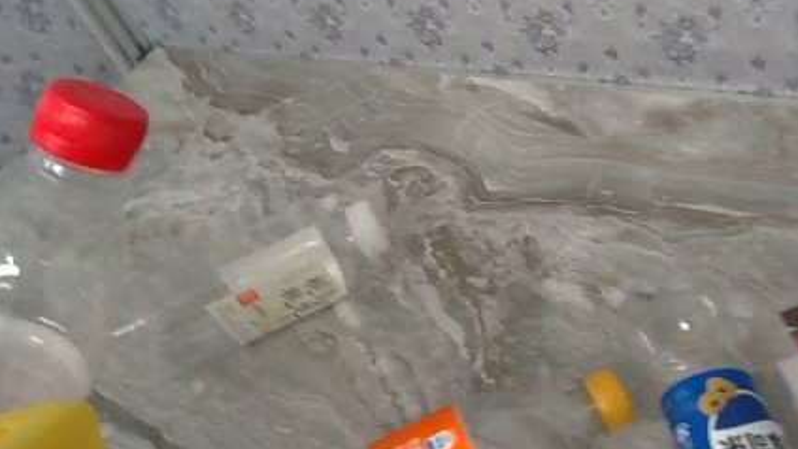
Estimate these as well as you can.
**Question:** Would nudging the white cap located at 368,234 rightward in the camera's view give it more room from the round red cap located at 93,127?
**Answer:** Yes

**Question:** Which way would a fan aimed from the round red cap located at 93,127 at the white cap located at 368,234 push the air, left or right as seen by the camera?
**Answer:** Right

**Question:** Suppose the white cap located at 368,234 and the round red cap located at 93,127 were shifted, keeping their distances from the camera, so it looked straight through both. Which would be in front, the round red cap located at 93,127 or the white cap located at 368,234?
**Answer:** The round red cap

